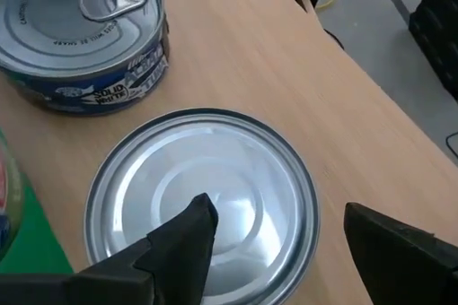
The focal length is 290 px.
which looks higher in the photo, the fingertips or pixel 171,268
the fingertips

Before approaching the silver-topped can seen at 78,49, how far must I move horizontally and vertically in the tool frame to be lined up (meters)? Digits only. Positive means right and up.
[-0.087, 0.058]

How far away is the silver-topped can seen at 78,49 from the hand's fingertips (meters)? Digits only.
0.111

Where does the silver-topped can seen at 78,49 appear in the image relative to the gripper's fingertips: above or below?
above

